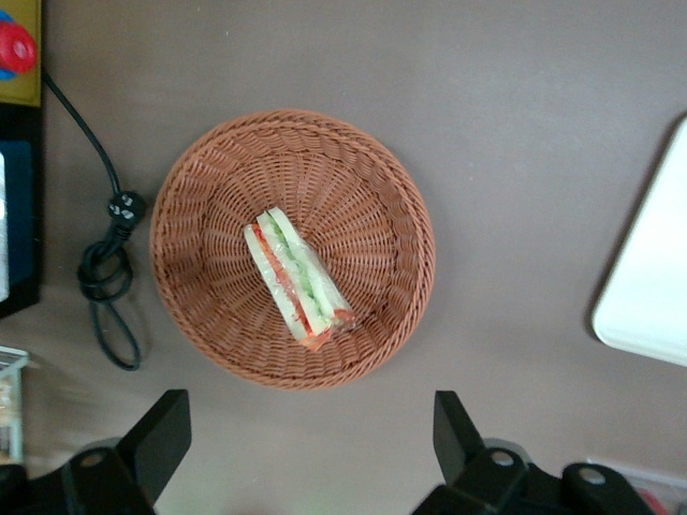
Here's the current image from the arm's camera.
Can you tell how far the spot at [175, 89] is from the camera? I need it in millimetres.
438 millimeters
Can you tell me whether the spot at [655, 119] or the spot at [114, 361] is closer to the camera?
The spot at [655, 119]
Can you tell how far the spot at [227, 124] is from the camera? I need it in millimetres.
391 millimeters
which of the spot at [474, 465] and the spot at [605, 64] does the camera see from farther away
The spot at [605, 64]
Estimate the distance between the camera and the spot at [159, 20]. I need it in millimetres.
422 millimeters
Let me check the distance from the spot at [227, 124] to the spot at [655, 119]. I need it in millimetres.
423 millimeters
